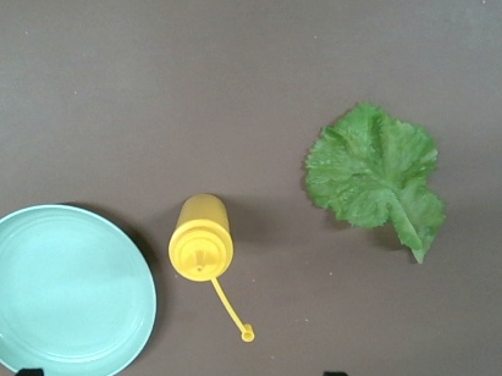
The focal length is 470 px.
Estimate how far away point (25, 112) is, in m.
0.468
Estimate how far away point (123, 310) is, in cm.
50.1
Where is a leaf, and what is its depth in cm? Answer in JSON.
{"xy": [371, 160], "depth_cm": 46.0}
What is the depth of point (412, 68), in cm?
45.1
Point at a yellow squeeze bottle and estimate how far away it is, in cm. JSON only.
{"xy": [200, 242], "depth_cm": 33.6}
